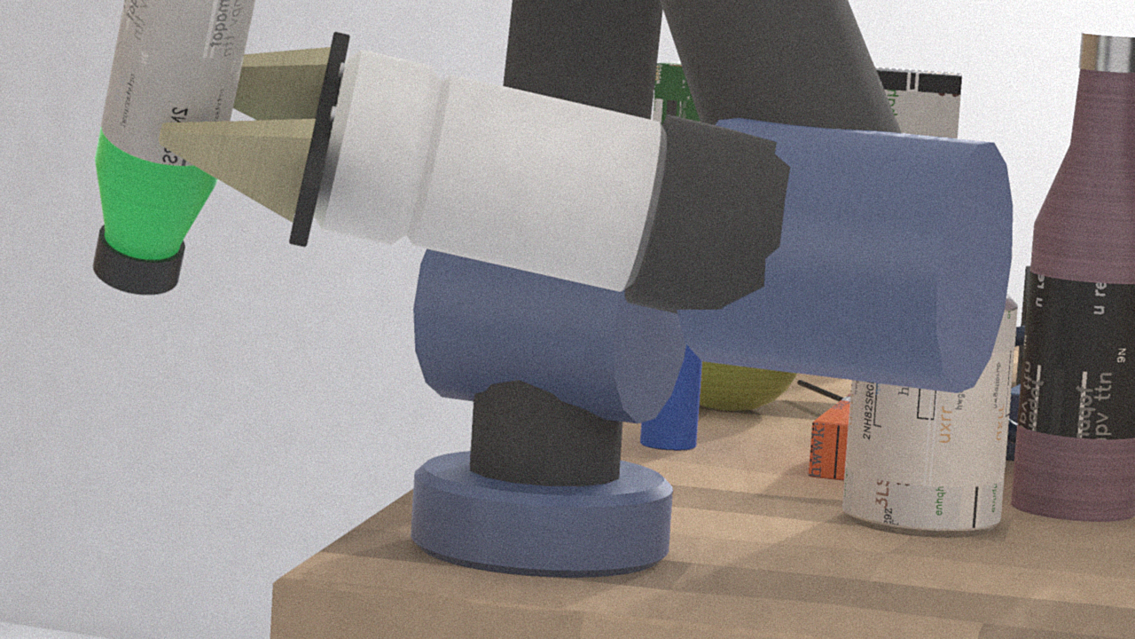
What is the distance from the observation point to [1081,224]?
158.0cm

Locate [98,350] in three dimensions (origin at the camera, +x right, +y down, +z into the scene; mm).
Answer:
(-650, 42, 4632)

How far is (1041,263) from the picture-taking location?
159.6 centimetres

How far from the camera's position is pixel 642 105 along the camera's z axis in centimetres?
141.6

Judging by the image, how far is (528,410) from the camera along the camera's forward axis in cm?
140.9

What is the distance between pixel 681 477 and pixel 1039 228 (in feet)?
0.703

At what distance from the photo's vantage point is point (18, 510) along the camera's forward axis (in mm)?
4704

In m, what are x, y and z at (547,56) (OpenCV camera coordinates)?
(-0.008, -0.110, 1.402)

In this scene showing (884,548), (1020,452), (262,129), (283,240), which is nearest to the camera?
(262,129)

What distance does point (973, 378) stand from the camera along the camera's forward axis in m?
1.136

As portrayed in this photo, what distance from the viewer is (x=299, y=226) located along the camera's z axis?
1076mm

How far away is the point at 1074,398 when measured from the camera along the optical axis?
62.56 inches

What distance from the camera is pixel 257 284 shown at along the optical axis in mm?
4537

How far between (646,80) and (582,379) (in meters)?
0.132

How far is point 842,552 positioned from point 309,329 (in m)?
3.068

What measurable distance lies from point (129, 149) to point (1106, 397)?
0.633 m

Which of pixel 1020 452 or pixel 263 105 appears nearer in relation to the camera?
pixel 263 105

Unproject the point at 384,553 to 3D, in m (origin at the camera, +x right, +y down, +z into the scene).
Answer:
(-0.078, 0.100, 1.425)

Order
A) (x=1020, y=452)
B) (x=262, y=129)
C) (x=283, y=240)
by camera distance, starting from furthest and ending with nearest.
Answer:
(x=283, y=240), (x=1020, y=452), (x=262, y=129)

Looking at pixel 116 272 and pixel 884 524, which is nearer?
pixel 116 272

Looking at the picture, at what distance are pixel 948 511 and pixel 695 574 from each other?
163mm

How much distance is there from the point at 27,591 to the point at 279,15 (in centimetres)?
90.7
